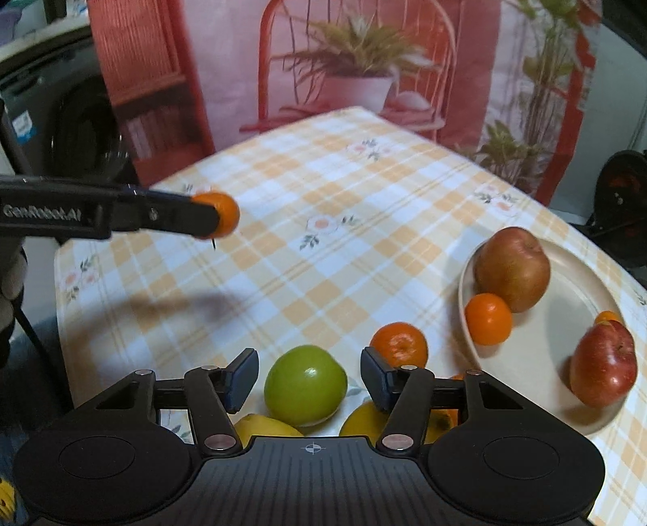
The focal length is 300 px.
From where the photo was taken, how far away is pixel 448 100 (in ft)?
1.782

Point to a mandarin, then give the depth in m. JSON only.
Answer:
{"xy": [399, 344], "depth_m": 0.174}

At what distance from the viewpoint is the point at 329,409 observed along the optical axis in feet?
0.497

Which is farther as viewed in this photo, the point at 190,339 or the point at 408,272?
the point at 408,272

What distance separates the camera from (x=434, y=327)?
215mm

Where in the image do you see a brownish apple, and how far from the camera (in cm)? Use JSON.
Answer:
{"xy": [512, 269], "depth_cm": 18.3}

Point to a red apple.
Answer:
(605, 364)

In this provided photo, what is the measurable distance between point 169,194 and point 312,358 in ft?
0.375

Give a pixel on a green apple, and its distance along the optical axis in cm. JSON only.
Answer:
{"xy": [305, 384], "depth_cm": 14.9}

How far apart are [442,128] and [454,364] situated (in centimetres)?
62.9

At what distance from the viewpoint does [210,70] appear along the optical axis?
462 mm

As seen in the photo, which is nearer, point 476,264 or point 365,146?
point 476,264

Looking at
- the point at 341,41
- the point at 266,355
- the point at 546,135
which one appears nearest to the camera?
the point at 266,355

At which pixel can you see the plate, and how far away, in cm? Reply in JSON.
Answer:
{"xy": [534, 364], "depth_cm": 18.1}

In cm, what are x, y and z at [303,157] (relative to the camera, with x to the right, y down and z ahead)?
(-0.7, -17.1, 38.8)

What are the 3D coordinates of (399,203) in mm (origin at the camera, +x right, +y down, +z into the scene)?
(99, -87, 314)

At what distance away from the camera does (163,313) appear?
238 mm

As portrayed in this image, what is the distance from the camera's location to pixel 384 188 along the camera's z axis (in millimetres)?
333

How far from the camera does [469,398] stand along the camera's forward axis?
0.070 m

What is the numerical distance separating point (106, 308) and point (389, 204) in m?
0.313

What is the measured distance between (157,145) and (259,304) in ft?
1.784

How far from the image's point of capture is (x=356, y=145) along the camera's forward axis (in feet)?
1.342
